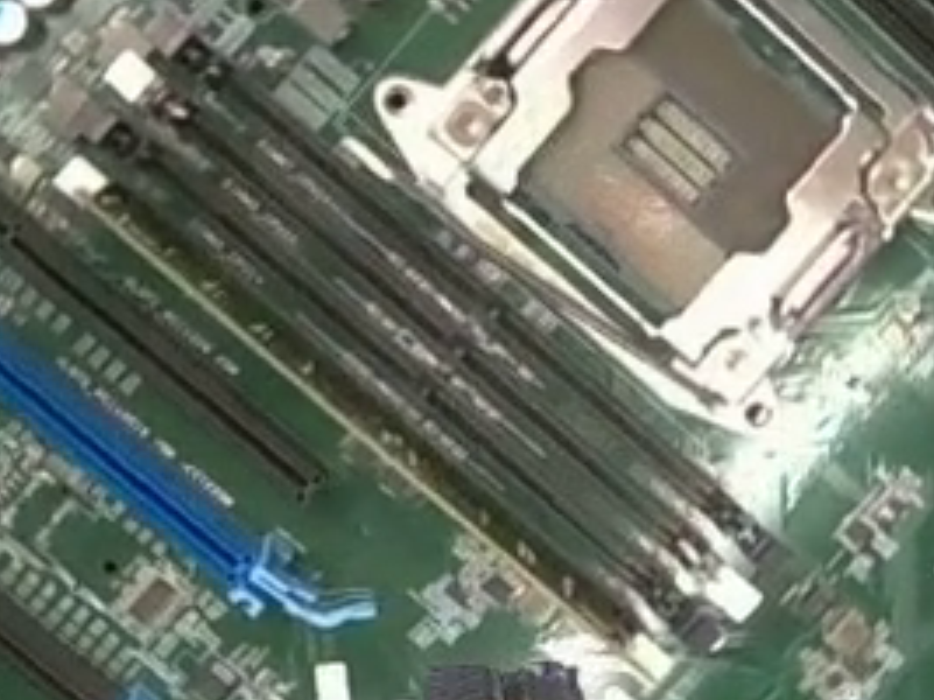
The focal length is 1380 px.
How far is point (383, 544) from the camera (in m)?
0.275
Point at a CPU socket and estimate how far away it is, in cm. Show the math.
Location: (669, 138)
Endpoints: (519, 6), (837, 296)
Span in pixels = √((837 - 519)² + (296 - 6)²) = 430 px
Physical span ≈ 8.4 cm
Depth = focal length · physical span / span in pixels = 1380 · 8.4 / 430 = 27.0 cm
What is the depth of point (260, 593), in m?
0.261
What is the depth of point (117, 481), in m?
0.262
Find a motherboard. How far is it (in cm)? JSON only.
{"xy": [460, 134], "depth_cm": 26.2}
